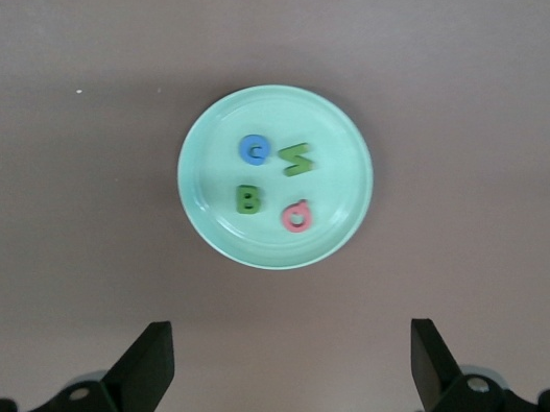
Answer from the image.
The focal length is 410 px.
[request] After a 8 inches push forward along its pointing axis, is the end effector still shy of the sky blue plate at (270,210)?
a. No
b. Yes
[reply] b. Yes
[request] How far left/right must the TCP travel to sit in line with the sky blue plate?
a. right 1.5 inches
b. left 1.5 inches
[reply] b. left 1.5 inches
